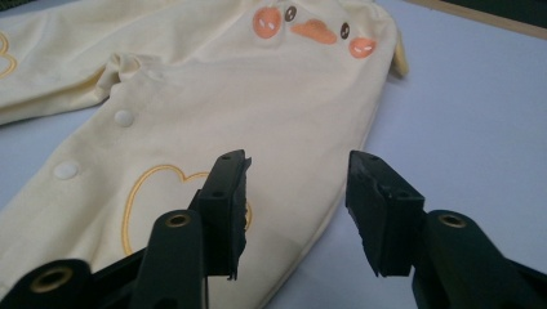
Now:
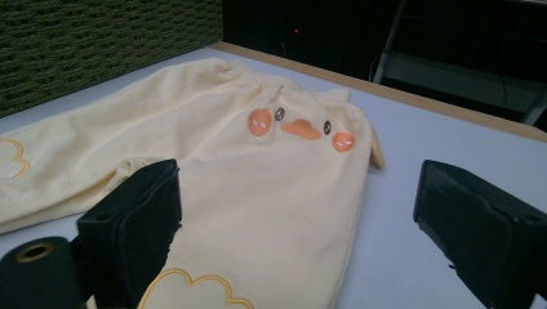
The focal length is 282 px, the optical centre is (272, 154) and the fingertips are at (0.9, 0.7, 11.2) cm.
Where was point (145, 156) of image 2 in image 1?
[138, 53]
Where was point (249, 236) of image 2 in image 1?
[249, 137]
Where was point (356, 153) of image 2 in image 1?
[376, 59]
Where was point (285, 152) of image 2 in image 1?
[295, 56]
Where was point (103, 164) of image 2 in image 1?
[94, 61]
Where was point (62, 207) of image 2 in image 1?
[52, 103]
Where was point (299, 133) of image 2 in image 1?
[312, 36]
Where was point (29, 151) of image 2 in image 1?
[14, 46]
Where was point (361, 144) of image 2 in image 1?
[383, 48]
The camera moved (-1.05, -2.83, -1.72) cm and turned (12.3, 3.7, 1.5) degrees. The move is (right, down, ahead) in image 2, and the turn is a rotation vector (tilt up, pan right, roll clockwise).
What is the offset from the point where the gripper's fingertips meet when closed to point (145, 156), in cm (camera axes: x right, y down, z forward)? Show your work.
In image 1: (138, 53)
Lens distortion: small
Without the rotation = (138, 53) rotated by (-12.3, -3.7, -1.5) degrees = (121, 119)
Disparity in y = 119 - 156 = -37 px
Pixels from centre = 119 - 154 = -35 px
Depth = (focal length · move down - pixels from centre · move ahead) / disparity = (282 · (-2.83) - (-35) · (-1.72)) / (-37) = (-798.06 - 60.2) / (-37) = -858.26 / (-37) = 23.2 cm
Right of the camera ≈ -10.6 cm
Down from the camera ≈ 0.2 cm
From the fingertips = (right, down, depth) - fingertips = (-10.6, 0.2, 23.2) - (0.9, 0.7, 11.2) = (-11.5, -0.5, 12.0) cm
Would closing now pinch that exact spot? no
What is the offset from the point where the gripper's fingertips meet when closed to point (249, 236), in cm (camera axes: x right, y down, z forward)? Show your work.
In image 1: (249, 137)
Lens distortion: small
Without the rotation = (249, 137) rotated by (-12.3, -3.7, -1.5) degrees = (230, 199)
Disparity in y = 199 - 236 = -37 px
Pixels from centre = 199 - 154 = 45 px
Depth = (focal length · move down - pixels from centre · move ahead) / disparity = (282 · (-2.83) - 45 · (-1.72)) / (-37) = (-798.06 - (-77.4)) / (-37) = -720.66 / (-37) = 19.5 cm
Right of the camera = (x - centre x) · depth / focal length = (249 - 272) · 19.5 / 282 = -1.6 cm
Down from the camera = (y - centre y) · depth / focal length = (236 - 154) · 19.5 / 282 = 5.7 cm
From the fingertips = (right, down, depth) - fingertips = (-1.6, 5.7, 19.5) - (0.9, 0.7, 11.2) = (-2.5, 5.0, 8.3) cm
Would closing now pinch that exact spot? no
